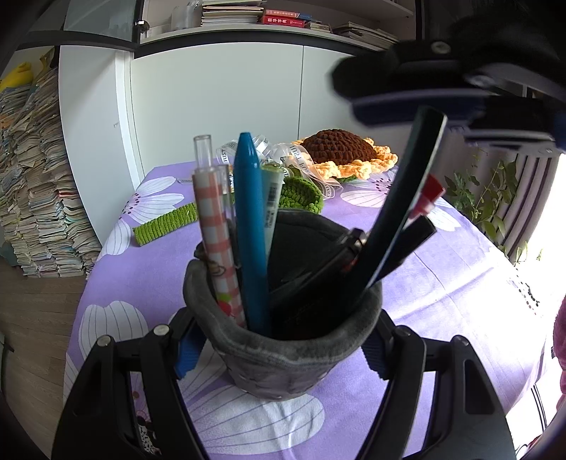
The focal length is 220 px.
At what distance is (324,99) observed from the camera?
0.610m

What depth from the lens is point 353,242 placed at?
7.3 centimetres

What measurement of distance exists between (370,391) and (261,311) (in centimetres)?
11.1

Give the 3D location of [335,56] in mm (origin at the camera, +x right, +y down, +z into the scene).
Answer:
(164, -562, 518)

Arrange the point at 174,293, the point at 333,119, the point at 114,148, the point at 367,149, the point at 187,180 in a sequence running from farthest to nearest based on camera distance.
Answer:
1. the point at 333,119
2. the point at 114,148
3. the point at 187,180
4. the point at 367,149
5. the point at 174,293

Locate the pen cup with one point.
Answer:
(283, 339)

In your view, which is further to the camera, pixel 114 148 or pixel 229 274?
pixel 114 148

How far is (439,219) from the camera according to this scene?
29.7 cm

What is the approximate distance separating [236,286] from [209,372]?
3.71 inches

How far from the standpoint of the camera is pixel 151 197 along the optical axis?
305 mm

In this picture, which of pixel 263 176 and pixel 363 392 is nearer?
pixel 263 176

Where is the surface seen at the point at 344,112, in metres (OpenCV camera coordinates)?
(0.210, -0.413, 0.653)

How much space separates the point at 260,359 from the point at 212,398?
0.099m

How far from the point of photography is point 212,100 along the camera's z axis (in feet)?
1.716

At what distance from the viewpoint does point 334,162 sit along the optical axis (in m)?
0.305

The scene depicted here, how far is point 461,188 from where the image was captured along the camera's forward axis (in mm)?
463

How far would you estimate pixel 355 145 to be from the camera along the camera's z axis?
0.311 m

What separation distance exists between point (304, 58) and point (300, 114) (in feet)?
0.637
